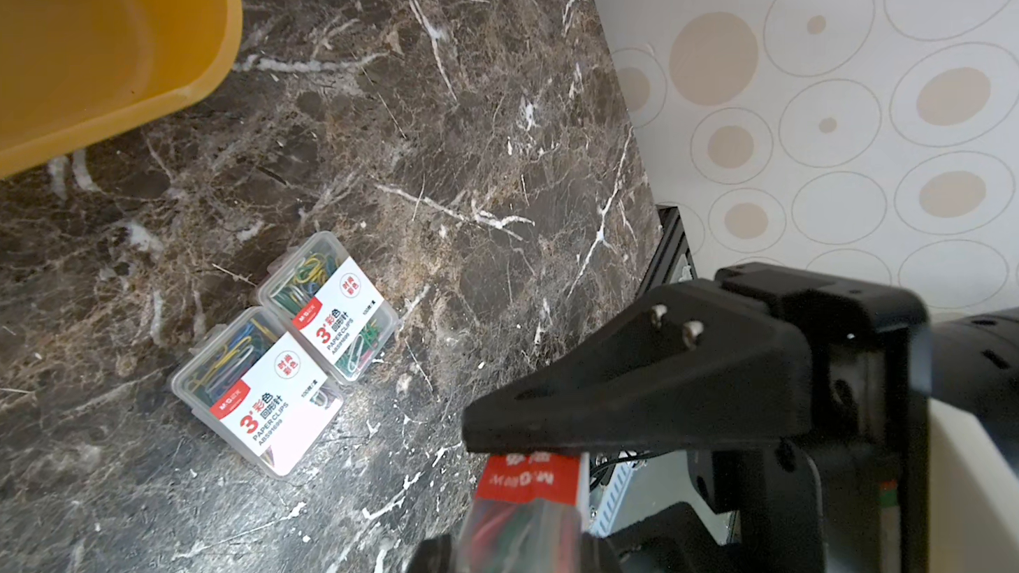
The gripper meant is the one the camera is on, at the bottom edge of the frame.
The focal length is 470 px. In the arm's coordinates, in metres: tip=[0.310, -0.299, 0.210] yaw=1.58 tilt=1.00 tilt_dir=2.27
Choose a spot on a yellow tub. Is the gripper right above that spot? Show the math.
Yellow tub: at (6, 62)
Going straight down, the gripper lands at: (189, 439)
Offset right in the image ≈ -0.070 m
Offset up in the image ≈ 0.142 m
Image right, in the arm's axes = (cos(yaw), sin(yaw)) = (cos(1.58), sin(1.58)) = (-0.009, 1.000)
Image up, in the arm's axes = (-sin(yaw), cos(yaw)) = (-1.000, -0.009)
Move = offset right × image right + offset up × image up = -0.070 × (-0.009, 1.000) + 0.142 × (-1.000, -0.009) = (-0.141, -0.071) m
Goal = tip + move = (0.310, -0.299) + (-0.141, -0.071) = (0.169, -0.370) m
Distance to move = √((-0.141)² + (-0.071)²) = 0.158 m
Lined up (within 0.02 m)? 0.158 ≥ 0.02, so no
